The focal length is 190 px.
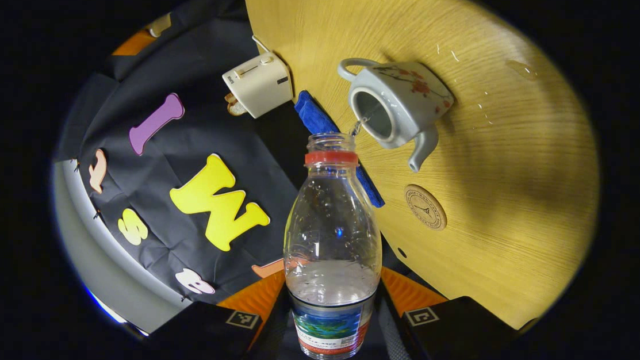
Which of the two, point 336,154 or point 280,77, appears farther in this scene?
point 280,77

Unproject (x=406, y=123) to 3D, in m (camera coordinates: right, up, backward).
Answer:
(0.047, 0.036, -0.088)

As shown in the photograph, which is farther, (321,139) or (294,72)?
(294,72)

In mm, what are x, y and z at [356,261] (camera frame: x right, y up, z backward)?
(17, -45, -79)

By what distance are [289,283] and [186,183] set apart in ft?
2.259

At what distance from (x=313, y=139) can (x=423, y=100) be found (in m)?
0.068

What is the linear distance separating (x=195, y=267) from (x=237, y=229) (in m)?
0.407

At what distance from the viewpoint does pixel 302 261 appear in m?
0.082

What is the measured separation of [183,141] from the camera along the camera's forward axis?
1.759ft

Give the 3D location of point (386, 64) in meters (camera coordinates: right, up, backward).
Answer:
(0.039, 0.083, -0.088)

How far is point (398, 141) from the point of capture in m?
0.103

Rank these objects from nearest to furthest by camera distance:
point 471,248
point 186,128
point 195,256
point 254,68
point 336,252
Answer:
point 336,252 → point 471,248 → point 254,68 → point 186,128 → point 195,256

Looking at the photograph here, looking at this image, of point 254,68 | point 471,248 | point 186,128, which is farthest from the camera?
point 186,128

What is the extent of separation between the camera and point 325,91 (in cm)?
31.2

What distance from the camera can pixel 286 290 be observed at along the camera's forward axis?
3.71 inches

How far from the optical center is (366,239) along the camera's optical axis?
0.084 meters

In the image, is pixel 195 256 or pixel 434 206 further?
pixel 195 256

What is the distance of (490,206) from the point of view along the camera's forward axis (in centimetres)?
11.3

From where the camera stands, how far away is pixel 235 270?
0.668 m

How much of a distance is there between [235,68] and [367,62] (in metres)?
0.401

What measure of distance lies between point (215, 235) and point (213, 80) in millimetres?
675

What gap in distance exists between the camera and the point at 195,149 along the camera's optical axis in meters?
0.550

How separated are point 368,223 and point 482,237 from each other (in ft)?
0.578
